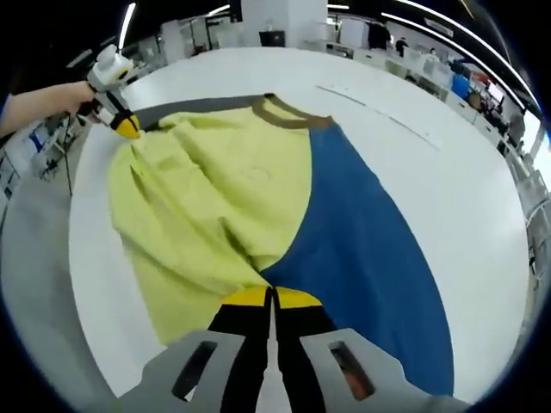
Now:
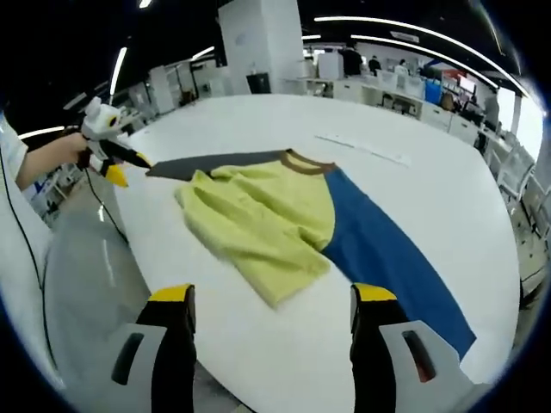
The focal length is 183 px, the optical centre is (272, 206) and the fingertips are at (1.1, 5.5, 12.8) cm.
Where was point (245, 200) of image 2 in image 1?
[174, 161]
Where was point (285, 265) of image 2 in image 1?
[187, 283]
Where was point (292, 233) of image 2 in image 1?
[211, 230]
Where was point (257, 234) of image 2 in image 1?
[162, 223]
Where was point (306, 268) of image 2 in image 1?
[221, 294]
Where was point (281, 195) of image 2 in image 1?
[227, 155]
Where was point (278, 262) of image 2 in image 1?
[177, 277]
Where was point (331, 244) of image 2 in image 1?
[283, 264]
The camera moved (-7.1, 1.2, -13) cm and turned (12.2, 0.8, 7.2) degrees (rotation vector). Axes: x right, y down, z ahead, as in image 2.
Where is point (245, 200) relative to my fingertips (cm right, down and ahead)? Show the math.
Match in image 1: (174, 161)
Lens distortion: too large to triangulate
Depth by eye ≈ 33.0 cm
Right of the camera = (x − centre x) × depth ÷ focal length = (245 − 272) × 33.0 ÷ 183 = -4.9 cm
Down from the camera = (y − centre y) × depth ÷ focal length = (200 − 206) × 33.0 ÷ 183 = -1.1 cm
Offset = (right, down, depth) − fingertips = (-4.9, -1.1, 33.0) − (1.1, 5.5, 12.8) = (-6.0, -6.6, 20.2) cm
Between the fingers? no
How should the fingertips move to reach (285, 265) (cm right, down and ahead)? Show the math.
Match in image 1: (187, 283)
Lens distortion: too large to triangulate
Depth by eye ≈ 22.6 cm
Right of the camera ≈ 1.7 cm
Down from the camera ≈ 7.5 cm
Offset = (right, down, depth) − fingertips = (1.7, 7.5, 22.6) − (1.1, 5.5, 12.8) = (0.6, 2.0, 9.8) cm
Between the fingers? no
